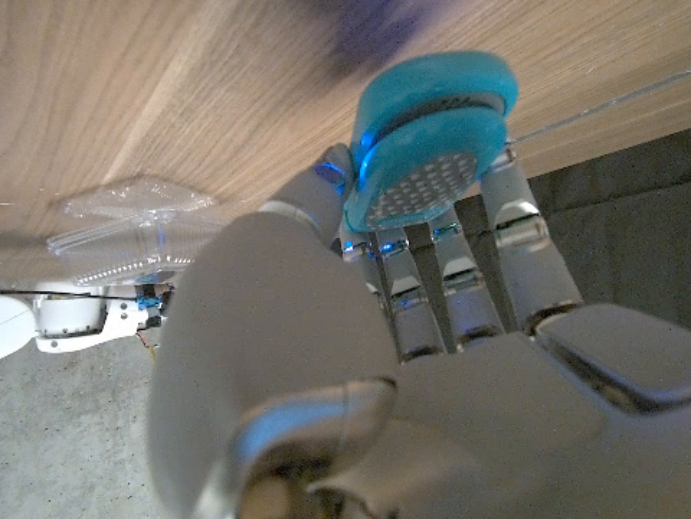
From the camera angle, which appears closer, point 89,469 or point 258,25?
point 258,25

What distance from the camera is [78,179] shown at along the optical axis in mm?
268

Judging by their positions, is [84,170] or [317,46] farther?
[84,170]

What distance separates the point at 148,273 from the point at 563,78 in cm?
38.8

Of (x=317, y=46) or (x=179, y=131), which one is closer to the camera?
(x=317, y=46)

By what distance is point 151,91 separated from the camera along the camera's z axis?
0.589 feet

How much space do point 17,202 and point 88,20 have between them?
254 mm

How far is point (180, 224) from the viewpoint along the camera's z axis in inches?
11.53

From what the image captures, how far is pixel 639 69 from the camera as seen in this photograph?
269 mm

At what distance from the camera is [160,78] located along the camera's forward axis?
0.560ft

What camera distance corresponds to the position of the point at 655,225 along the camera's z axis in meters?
0.578

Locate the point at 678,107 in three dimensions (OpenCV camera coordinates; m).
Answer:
(0.376, -0.157, 0.378)

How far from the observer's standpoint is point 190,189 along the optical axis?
0.337 metres

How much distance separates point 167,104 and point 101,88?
3.3cm

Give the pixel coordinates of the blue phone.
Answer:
(431, 142)

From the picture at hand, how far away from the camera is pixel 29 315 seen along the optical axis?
14.80 inches

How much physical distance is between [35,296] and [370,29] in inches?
19.23

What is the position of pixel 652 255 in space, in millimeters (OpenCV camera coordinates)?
(552, -4, 588)
